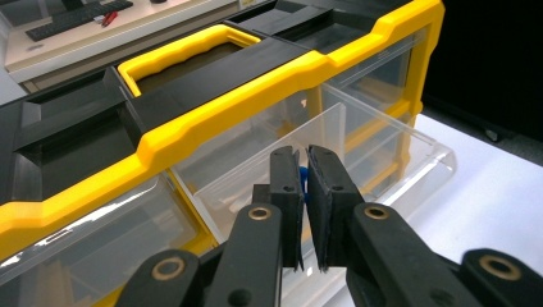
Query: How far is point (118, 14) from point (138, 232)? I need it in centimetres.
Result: 133.7 cm.
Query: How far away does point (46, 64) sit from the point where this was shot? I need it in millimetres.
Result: 972 mm.
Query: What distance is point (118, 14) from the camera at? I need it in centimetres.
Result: 119.4 cm.
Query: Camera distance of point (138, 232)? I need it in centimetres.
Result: 18.0 cm.
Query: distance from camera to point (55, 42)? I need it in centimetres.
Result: 107.1 cm.
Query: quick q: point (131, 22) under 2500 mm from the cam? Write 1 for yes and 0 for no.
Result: 1
